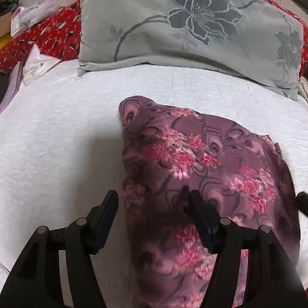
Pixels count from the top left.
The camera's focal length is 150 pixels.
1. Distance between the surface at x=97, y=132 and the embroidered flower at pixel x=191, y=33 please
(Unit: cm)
28 centimeters.
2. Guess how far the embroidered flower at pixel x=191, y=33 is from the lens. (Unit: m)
0.23 meters.
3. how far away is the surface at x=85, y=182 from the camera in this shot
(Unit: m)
0.17 meters.
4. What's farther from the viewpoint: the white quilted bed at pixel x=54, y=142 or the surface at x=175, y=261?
The white quilted bed at pixel x=54, y=142.
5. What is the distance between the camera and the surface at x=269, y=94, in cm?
28 centimeters.
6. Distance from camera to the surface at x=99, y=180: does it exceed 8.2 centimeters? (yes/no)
Yes.
